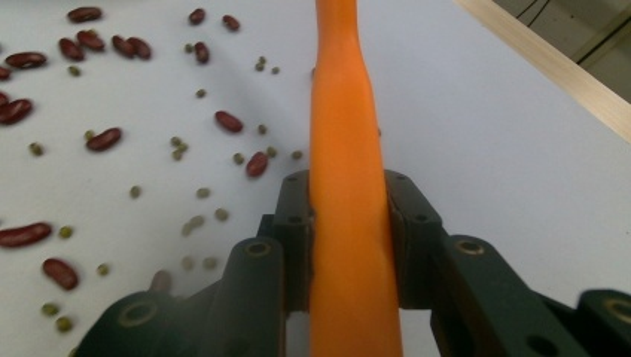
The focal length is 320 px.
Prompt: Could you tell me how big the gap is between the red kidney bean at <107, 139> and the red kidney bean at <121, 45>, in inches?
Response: Approx. 2.0 inches

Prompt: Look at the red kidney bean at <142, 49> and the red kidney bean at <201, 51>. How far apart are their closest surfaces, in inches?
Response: Approx. 0.9 inches

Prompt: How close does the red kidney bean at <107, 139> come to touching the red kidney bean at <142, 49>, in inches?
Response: Approx. 2.0 inches

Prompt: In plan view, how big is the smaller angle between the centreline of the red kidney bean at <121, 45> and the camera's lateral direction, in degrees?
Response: Approx. 28°

